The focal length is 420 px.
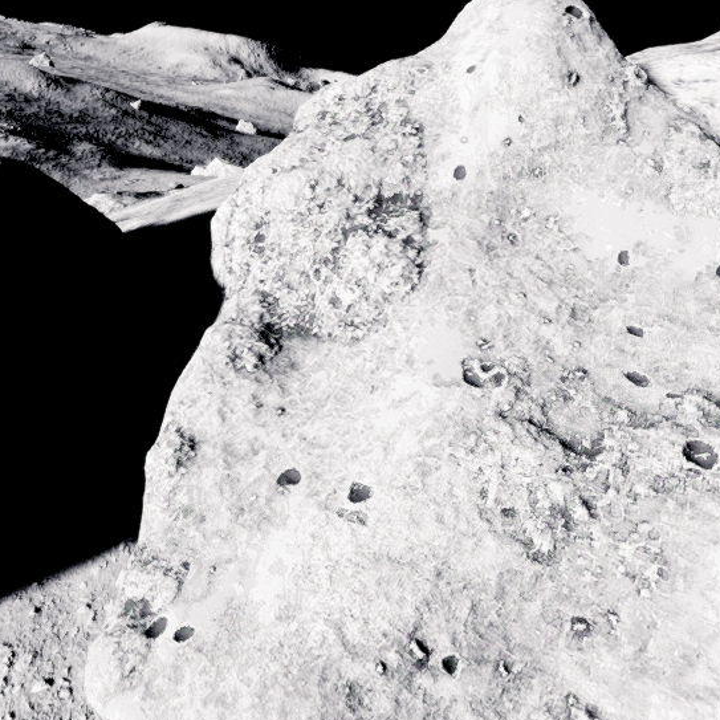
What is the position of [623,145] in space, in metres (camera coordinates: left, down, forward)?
(-1.34, -1.09, 2.17)

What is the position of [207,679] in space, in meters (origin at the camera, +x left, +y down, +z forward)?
(0.48, 1.00, 1.32)

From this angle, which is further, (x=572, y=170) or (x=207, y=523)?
(x=572, y=170)

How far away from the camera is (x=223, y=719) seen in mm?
1233

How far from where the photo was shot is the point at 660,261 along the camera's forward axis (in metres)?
2.07

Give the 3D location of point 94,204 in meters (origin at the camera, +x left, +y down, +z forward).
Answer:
(5.47, -3.19, 8.62)

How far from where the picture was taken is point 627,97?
222cm

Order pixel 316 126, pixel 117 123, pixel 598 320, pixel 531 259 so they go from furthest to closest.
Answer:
pixel 117 123, pixel 316 126, pixel 531 259, pixel 598 320

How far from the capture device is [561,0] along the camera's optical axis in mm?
2262

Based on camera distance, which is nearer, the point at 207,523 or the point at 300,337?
the point at 207,523

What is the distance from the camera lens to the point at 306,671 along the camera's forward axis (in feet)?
4.20

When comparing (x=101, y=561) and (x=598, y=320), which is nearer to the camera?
(x=598, y=320)

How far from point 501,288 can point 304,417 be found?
44.5 inches

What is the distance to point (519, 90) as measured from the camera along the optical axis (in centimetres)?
216

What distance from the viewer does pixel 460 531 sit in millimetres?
1524

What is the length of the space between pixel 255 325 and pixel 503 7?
2.22 meters

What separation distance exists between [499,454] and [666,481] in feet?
1.83

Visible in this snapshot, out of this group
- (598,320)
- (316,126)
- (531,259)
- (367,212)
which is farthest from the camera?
(316,126)

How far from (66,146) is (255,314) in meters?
60.5

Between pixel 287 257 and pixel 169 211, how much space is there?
3.14 m

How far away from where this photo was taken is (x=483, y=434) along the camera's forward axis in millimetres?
1700

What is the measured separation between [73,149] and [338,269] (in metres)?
58.9

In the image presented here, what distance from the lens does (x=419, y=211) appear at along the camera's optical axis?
7.65ft
